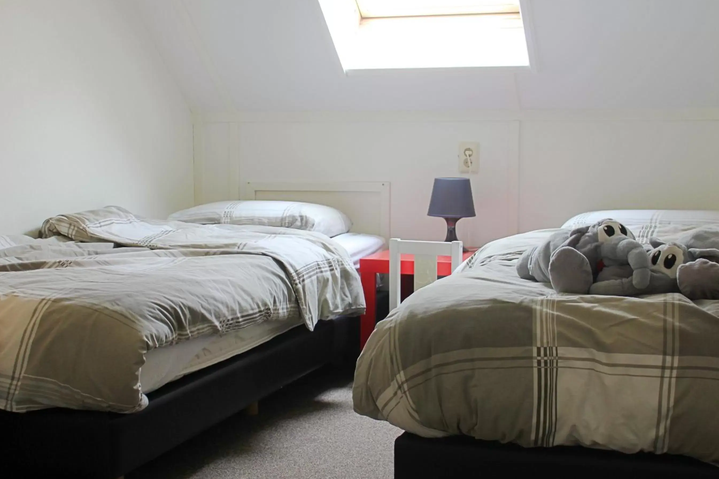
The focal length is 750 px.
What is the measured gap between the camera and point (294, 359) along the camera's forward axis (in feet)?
8.23

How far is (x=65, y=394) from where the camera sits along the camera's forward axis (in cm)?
163

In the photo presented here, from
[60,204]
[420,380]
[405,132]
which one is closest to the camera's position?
[420,380]

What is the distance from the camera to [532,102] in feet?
10.8

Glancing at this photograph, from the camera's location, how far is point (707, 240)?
1.65 meters

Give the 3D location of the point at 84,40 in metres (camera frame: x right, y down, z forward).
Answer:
(-1.14, -0.83, 3.11)

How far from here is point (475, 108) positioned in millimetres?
3415

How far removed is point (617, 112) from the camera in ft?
10.5

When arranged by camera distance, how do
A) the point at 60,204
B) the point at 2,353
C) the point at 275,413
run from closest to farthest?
1. the point at 2,353
2. the point at 275,413
3. the point at 60,204

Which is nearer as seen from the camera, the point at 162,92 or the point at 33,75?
the point at 33,75

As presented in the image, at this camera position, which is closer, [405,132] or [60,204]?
[60,204]

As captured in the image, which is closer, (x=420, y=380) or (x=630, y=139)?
(x=420, y=380)

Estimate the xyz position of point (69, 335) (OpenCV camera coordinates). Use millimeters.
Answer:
(-639, 211, 1649)

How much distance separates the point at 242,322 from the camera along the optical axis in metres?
2.10

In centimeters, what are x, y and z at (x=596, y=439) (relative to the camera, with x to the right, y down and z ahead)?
(42, 35, 131)

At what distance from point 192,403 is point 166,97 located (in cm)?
214

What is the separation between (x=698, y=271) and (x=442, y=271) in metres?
1.48

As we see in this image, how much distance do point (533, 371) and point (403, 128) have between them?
232 centimetres

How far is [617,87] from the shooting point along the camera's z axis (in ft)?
10.3

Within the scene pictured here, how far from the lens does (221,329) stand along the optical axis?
6.51 feet

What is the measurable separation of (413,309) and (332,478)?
2.32 feet

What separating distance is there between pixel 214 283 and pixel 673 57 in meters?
2.04

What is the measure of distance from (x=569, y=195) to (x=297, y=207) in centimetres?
120
